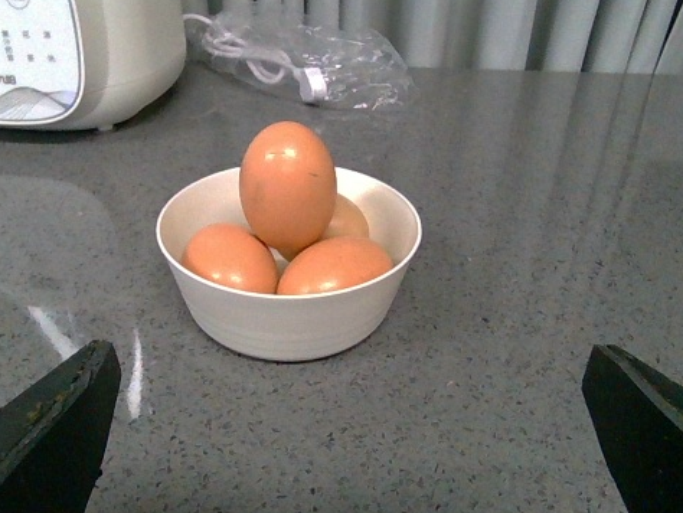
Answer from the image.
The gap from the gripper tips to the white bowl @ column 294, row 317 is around 5 inches.
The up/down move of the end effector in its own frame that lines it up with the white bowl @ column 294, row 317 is 3 inches down.
